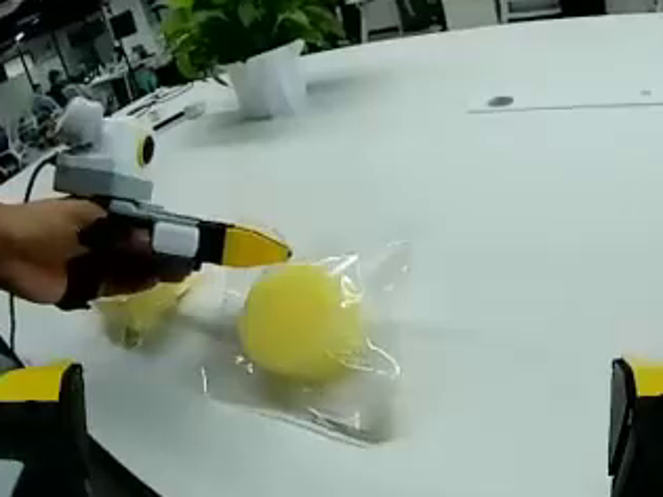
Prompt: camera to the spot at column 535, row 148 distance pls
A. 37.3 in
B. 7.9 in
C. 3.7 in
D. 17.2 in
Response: D

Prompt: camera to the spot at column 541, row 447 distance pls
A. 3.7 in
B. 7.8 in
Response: B

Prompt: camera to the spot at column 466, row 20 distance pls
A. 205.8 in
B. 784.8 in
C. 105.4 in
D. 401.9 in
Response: C

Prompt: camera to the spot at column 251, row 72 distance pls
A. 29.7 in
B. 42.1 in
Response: A

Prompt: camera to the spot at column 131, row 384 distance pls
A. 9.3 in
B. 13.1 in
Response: B

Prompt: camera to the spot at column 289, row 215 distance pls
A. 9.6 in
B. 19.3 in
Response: B

